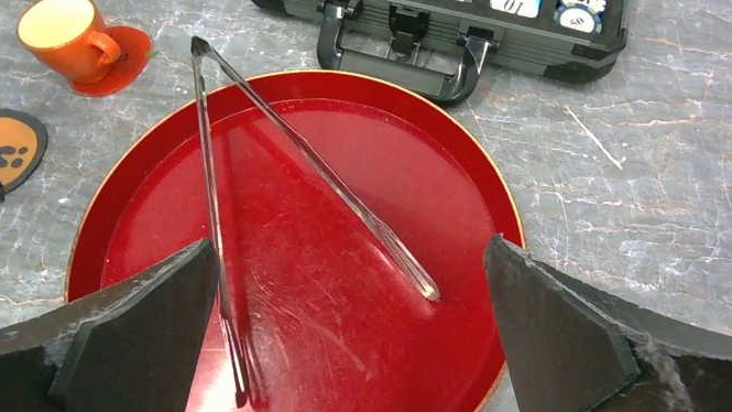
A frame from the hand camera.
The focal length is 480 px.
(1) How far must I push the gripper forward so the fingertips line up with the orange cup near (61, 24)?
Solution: 264 millimeters
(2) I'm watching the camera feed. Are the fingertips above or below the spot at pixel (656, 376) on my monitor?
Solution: Above
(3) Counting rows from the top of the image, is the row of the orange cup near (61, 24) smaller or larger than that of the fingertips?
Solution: Smaller
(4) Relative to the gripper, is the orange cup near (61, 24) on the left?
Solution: Yes
